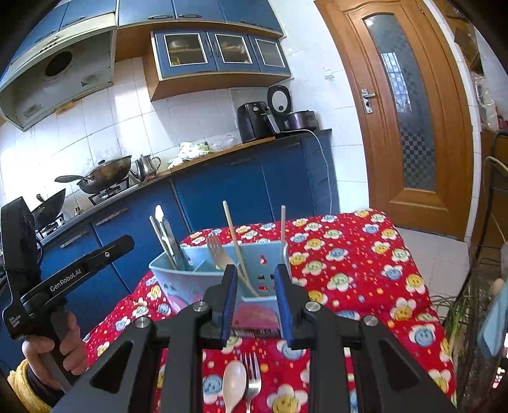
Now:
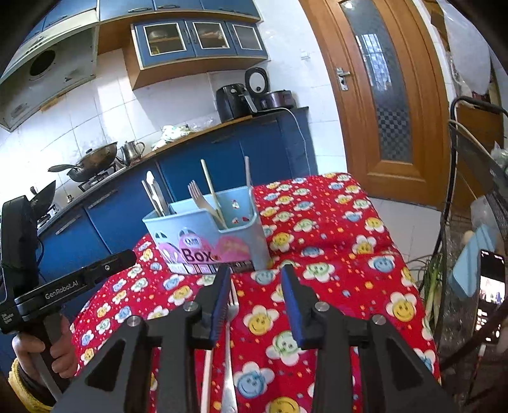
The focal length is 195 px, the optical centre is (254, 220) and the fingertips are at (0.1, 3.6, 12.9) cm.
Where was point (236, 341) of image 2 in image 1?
out of view
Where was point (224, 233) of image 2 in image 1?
[250, 302]
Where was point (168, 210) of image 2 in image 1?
[179, 254]
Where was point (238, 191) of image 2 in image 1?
[267, 245]
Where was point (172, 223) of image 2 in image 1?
[184, 279]
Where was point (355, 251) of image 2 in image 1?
[393, 315]
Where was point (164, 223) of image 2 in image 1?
[174, 276]
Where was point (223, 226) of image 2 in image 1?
[247, 288]
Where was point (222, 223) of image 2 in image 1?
[246, 282]
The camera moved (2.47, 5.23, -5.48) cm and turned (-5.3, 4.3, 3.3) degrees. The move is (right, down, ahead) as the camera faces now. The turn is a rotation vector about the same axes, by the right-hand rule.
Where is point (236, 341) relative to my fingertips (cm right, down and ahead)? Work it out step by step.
Match in image 1: out of view, so can't triangulate
Depth by eye ≈ 18.3 cm
Right of the camera ≈ -2.0 cm
Down from the camera ≈ 13.3 cm
From the fingertips = (right, down, depth) - fingertips = (-2.0, 13.3, 18.3) - (0.1, 3.6, 12.9) = (-2.1, 9.7, 5.4) cm
Between the fingers? no
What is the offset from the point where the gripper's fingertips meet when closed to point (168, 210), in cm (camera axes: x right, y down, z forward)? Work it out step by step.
Match in image 1: (179, 254)
Lens distortion: too large to triangulate
Depth by eye ≈ 33.2 cm
Right of the camera ≈ -15.8 cm
Down from the camera ≈ -1.9 cm
From the fingertips = (right, down, depth) - fingertips = (-15.8, -1.9, 33.2) - (0.1, 3.6, 12.9) = (-15.9, -5.5, 20.3) cm
Between the fingers? no
